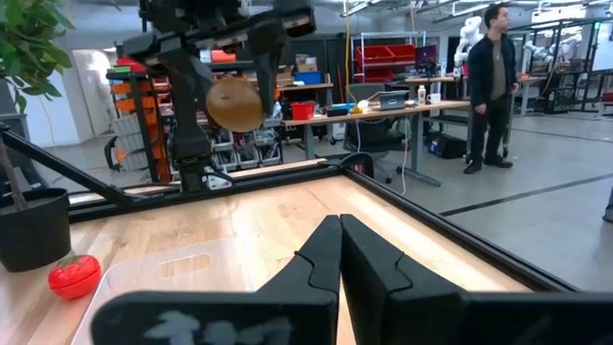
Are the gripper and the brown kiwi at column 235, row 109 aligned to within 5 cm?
No.
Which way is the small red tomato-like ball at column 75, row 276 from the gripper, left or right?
Left.
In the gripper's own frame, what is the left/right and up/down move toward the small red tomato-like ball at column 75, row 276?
Left 30.1 cm / down 19.8 cm.
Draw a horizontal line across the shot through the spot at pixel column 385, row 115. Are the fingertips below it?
Yes.
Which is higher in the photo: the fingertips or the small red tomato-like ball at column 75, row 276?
The fingertips.
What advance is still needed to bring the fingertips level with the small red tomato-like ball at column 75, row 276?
21.5 cm.
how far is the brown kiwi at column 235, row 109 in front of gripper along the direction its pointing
20.0 cm.
